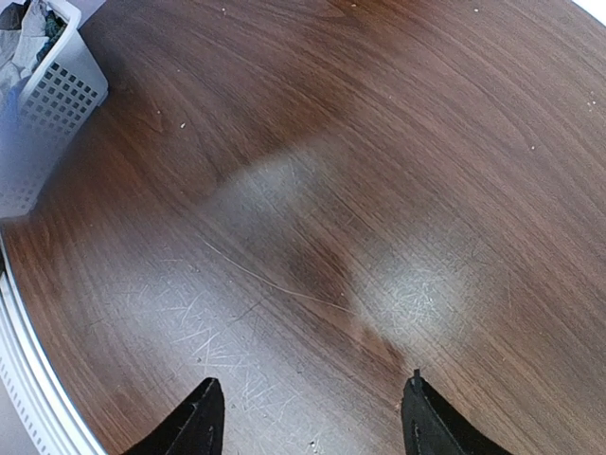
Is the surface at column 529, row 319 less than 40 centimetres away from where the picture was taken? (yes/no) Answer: yes
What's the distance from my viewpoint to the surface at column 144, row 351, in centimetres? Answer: ~22.9 centimetres
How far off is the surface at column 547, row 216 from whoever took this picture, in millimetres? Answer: ~190 millimetres
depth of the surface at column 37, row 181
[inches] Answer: ~10.8 inches
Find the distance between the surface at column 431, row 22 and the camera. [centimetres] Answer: ~24.0 centimetres
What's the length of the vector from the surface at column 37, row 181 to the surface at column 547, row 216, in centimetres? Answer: ~49.3 centimetres
